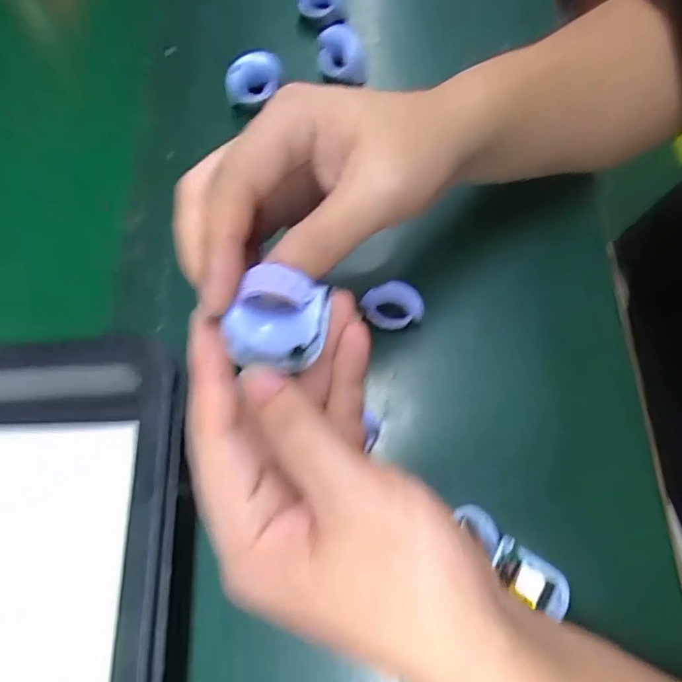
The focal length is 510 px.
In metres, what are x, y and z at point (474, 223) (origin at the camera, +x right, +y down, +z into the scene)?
(0.095, -0.084, 0.364)

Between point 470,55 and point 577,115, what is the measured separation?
0.79m

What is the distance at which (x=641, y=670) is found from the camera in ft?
0.69

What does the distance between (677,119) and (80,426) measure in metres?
0.43

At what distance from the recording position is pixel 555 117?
0.29 metres

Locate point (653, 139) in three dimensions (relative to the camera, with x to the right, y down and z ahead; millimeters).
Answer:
(206, -133, 336)

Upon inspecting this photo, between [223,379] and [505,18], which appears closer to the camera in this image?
[223,379]

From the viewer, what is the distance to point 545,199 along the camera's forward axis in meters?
0.36

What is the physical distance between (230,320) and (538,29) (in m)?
1.11

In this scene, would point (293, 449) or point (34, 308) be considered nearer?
point (293, 449)

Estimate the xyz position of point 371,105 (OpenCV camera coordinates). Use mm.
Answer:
(13, -100, 218)

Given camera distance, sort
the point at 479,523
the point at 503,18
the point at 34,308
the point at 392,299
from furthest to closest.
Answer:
the point at 34,308 > the point at 503,18 > the point at 392,299 > the point at 479,523

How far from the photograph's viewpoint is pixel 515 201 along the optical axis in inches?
14.19

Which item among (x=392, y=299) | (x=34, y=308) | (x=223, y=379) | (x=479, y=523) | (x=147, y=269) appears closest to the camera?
(x=223, y=379)

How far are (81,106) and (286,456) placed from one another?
47.02 inches

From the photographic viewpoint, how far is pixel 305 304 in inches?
7.81

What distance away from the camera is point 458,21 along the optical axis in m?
0.87

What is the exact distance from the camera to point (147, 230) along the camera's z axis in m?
0.36

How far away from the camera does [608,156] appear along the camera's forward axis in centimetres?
33.2

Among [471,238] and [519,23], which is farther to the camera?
[519,23]

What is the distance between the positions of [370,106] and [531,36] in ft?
3.35

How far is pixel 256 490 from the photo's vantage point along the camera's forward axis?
0.581 feet

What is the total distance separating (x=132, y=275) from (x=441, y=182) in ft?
0.76
